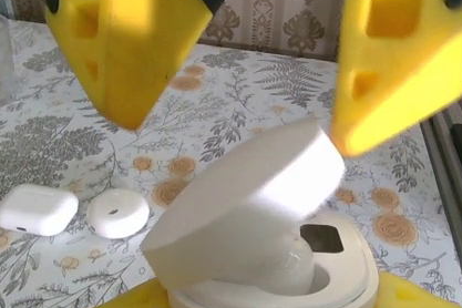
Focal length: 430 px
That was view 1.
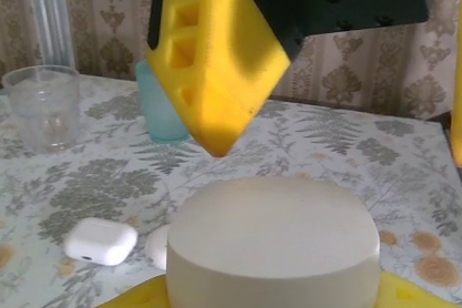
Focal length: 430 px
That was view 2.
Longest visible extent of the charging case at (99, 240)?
60 mm
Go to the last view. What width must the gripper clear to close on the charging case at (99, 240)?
40 mm
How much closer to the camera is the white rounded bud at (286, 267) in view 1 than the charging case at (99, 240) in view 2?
303 mm
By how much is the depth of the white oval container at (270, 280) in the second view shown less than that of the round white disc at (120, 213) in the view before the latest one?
282 mm
